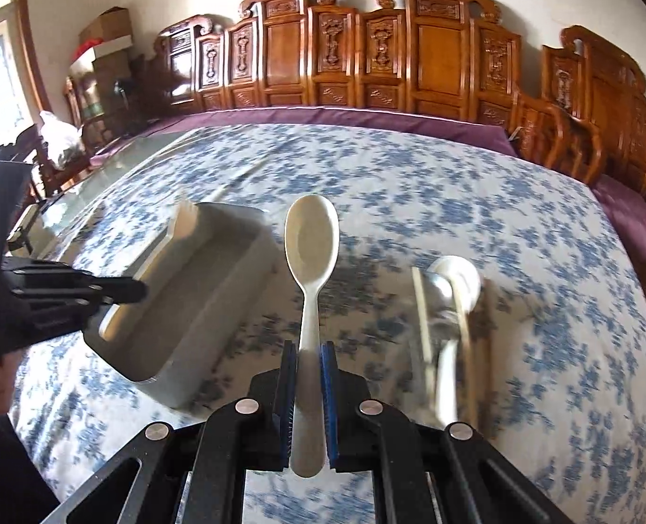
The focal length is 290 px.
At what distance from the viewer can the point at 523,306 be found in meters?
0.246

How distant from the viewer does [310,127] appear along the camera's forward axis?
627 mm

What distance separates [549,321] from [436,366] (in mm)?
149

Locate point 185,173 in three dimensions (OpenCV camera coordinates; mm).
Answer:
(-270, -180, 515)

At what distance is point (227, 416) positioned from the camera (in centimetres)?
6.8

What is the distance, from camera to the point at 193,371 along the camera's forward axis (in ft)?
0.644

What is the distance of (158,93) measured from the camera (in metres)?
1.447

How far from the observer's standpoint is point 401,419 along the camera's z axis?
0.070 metres

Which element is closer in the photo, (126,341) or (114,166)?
(126,341)

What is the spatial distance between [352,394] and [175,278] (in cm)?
28.5

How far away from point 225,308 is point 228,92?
1497 mm

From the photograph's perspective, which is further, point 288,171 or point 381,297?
point 288,171

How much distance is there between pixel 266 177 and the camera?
456 millimetres

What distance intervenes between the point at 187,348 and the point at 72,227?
20.00 inches

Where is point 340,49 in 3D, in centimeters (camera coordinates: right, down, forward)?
(8.8, -93.6, 102.2)

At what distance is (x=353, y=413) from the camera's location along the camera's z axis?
76 mm

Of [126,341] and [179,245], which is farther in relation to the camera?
[179,245]

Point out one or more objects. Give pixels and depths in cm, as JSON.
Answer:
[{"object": "white plastic spoon", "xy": [312, 244], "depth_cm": 17.0}, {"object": "tray", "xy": [215, 319], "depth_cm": 21.5}]
